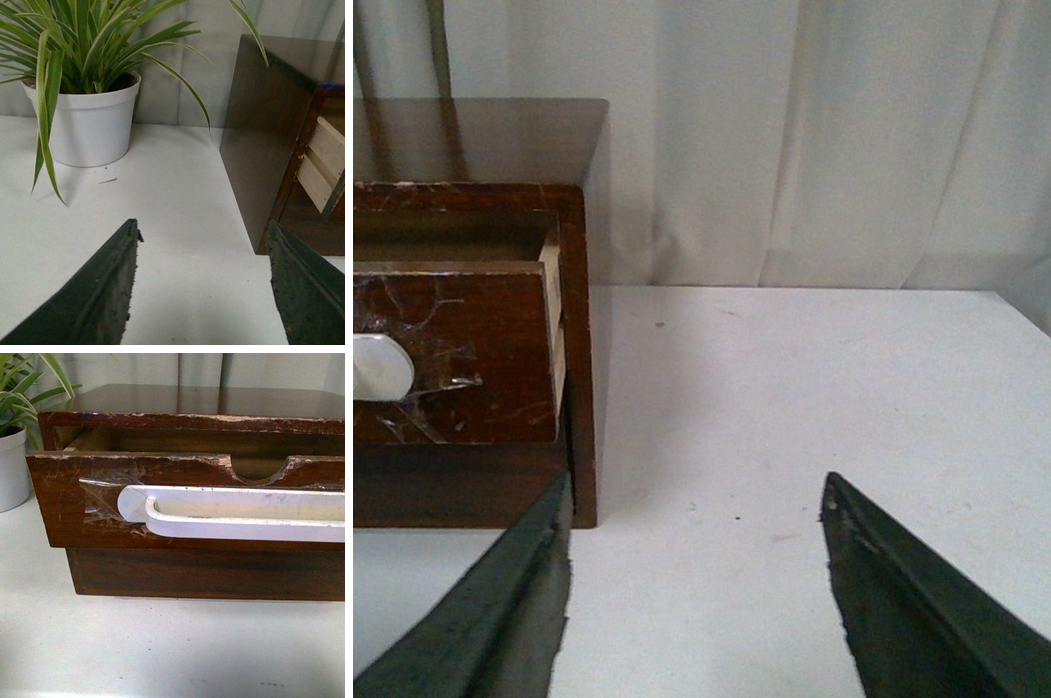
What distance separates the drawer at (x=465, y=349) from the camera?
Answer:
0.220 m
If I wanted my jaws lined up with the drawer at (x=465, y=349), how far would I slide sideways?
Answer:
Left: 0.074 m
